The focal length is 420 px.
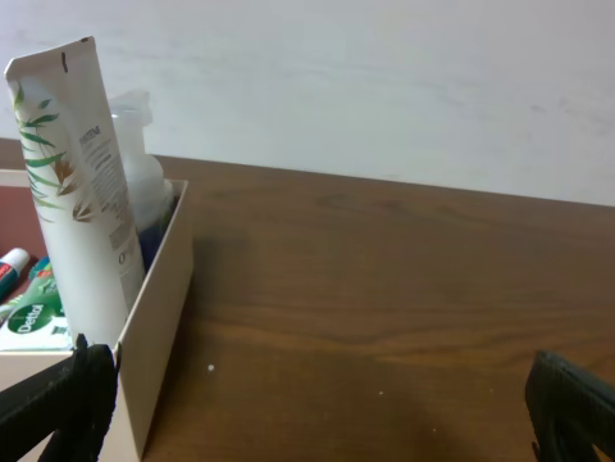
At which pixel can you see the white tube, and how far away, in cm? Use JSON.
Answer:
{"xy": [74, 193], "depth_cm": 18.9}

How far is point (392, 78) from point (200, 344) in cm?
41.5

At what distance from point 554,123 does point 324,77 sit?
32.3 centimetres

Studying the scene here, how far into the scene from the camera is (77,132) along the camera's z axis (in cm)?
19.0

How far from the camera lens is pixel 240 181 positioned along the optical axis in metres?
0.57

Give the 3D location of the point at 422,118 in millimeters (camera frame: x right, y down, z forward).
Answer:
(160, -156, 571)

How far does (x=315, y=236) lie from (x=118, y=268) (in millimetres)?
269

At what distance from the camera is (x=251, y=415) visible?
27.4 centimetres

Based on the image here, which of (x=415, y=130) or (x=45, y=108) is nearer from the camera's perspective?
(x=45, y=108)

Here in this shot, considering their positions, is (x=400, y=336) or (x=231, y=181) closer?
(x=400, y=336)

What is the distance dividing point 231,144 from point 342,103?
17.3cm

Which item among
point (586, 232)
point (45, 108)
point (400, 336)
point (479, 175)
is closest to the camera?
point (45, 108)

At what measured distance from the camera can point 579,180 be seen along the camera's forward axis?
0.60 m

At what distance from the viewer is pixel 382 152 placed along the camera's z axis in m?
0.60

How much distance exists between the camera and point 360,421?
0.908ft

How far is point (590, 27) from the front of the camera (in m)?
0.50

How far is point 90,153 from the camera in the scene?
0.20m

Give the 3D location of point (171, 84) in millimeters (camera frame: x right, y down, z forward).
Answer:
(-187, -202, 575)
